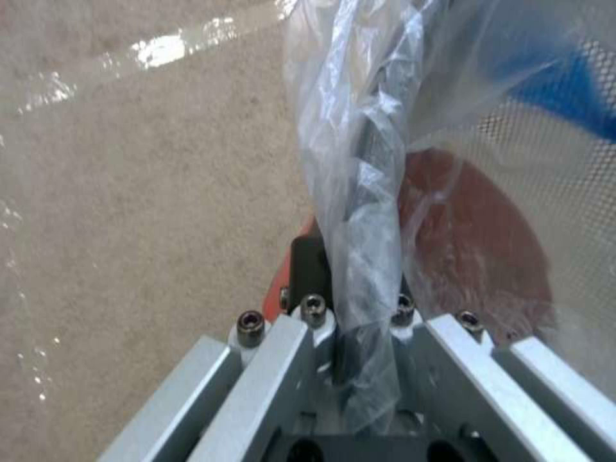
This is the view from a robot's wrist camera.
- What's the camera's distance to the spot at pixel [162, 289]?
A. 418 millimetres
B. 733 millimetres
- A
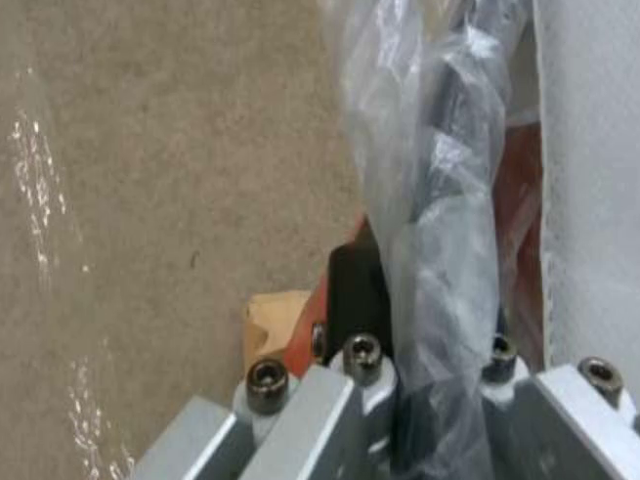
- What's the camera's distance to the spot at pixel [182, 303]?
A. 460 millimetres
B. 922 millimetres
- A
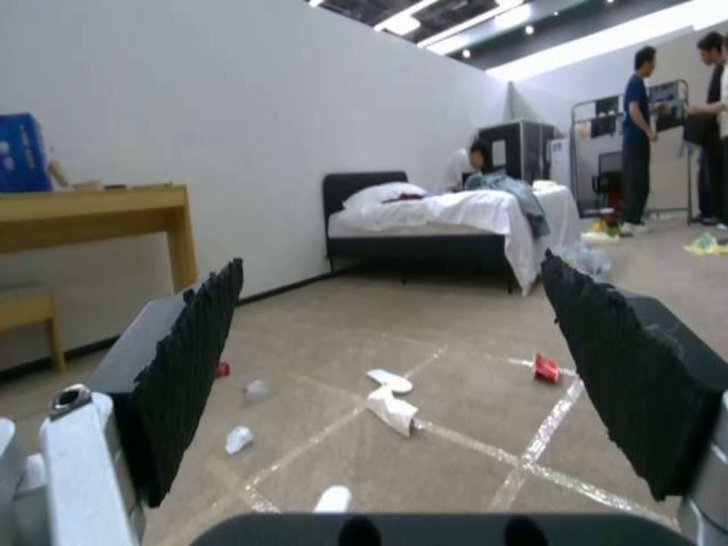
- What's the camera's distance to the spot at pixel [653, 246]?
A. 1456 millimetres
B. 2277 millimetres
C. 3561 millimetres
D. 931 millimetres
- C
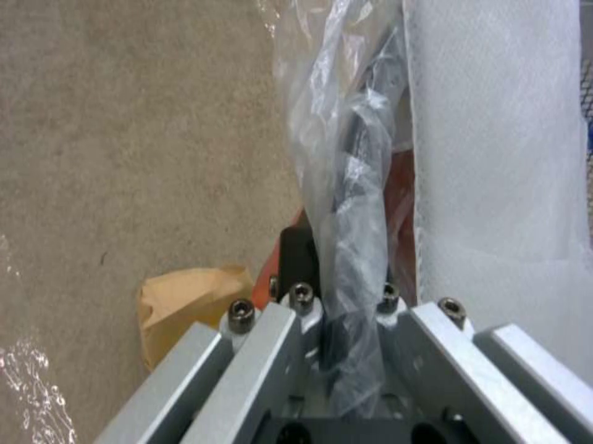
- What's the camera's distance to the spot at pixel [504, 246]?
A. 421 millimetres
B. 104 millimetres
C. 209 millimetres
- B
